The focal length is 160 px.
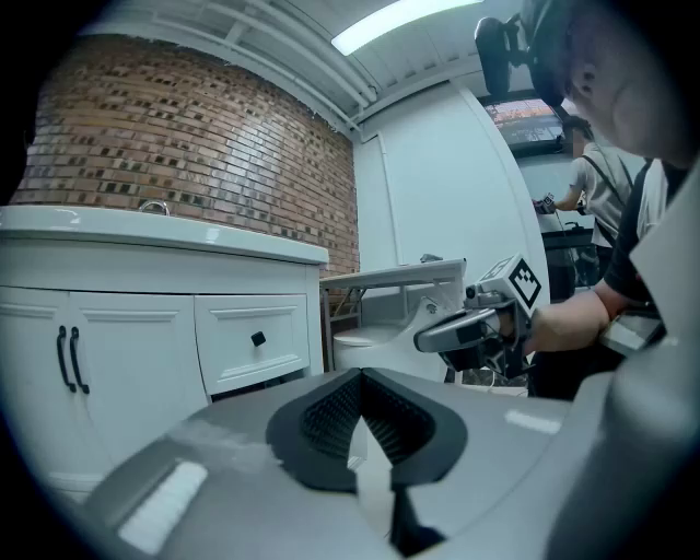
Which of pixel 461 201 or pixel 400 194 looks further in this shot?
pixel 400 194

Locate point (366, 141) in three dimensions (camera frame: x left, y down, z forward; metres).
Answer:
(-0.158, -1.530, 1.488)

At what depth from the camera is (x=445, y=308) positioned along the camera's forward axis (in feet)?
2.232

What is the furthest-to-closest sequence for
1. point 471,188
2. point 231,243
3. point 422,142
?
point 422,142
point 471,188
point 231,243

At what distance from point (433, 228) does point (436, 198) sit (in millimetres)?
240

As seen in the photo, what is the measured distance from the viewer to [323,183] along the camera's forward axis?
122.5cm

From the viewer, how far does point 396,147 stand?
50.75 inches

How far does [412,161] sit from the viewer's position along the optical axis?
1202 millimetres

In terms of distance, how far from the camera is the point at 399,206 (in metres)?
1.268

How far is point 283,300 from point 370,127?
2121 millimetres

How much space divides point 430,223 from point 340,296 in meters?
0.854

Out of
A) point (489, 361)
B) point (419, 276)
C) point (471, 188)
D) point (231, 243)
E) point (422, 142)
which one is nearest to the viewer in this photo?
point (489, 361)

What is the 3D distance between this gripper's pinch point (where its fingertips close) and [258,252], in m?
0.361

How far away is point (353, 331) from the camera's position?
37.00 inches

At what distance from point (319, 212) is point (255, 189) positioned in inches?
19.22

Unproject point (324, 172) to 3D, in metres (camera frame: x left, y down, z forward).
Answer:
(0.238, -0.923, 1.239)

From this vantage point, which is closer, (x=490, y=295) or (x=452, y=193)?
(x=490, y=295)

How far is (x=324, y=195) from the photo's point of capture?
1.222 metres

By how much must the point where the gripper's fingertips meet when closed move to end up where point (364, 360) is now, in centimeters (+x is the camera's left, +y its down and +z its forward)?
(-5.0, 32.2, 62.4)

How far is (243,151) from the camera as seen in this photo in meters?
0.740

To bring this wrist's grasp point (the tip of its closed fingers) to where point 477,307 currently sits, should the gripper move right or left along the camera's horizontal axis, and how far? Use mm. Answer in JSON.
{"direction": "right", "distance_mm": 180}

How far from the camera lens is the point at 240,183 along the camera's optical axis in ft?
2.439

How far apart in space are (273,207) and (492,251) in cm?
141.9

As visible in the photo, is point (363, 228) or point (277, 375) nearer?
point (277, 375)

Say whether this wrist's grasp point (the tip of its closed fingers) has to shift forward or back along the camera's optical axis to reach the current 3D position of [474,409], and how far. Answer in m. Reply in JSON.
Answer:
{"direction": "back", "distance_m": 0.063}

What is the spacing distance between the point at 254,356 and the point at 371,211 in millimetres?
1408

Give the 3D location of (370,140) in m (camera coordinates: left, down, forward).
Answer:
(-0.192, -1.526, 1.465)
